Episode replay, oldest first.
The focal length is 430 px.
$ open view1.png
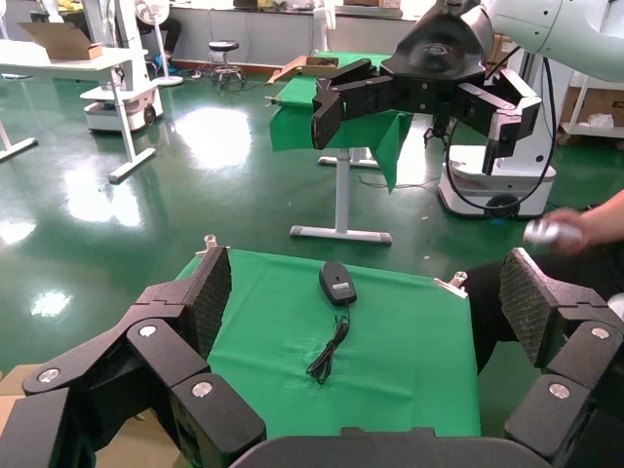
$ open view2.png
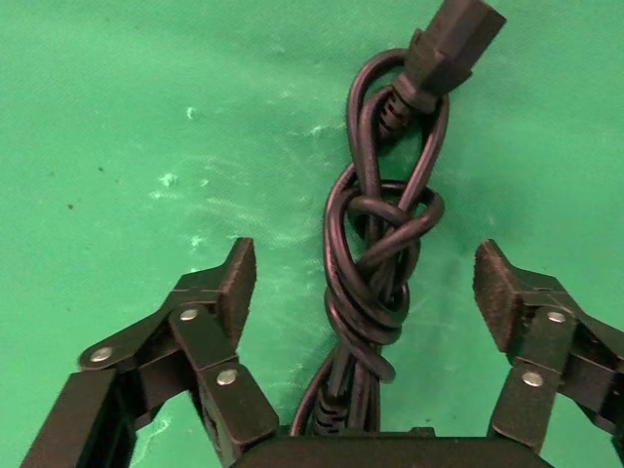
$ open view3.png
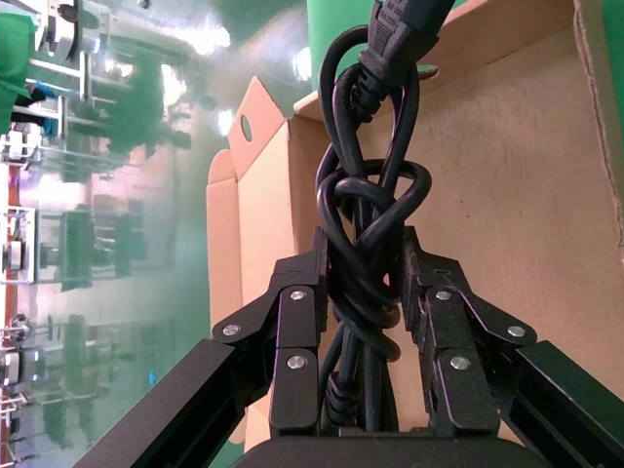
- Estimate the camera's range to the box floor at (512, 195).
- The camera is 10.1in from the box floor at (512, 195).
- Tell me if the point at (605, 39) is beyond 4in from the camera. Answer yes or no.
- yes
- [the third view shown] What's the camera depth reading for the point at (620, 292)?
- It's 8.3in away.
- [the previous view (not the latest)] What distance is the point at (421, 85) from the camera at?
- About 5.7in.
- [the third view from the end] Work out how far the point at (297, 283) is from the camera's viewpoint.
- Its depth is about 36.1in.
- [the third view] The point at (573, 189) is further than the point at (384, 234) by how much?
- The point at (573, 189) is 3.3in farther back.
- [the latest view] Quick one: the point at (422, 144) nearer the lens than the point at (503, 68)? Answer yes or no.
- no
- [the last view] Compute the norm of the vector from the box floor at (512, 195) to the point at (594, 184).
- approx 1.8in
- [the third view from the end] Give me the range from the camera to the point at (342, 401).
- Somewhere near 26.8in.
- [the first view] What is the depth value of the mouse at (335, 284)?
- Around 33.9in.
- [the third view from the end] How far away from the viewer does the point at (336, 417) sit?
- Close to 25.7in.
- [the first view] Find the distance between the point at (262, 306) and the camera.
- About 33.7in from the camera.
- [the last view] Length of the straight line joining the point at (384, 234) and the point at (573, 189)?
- Around 5.9in.
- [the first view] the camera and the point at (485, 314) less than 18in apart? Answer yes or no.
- no
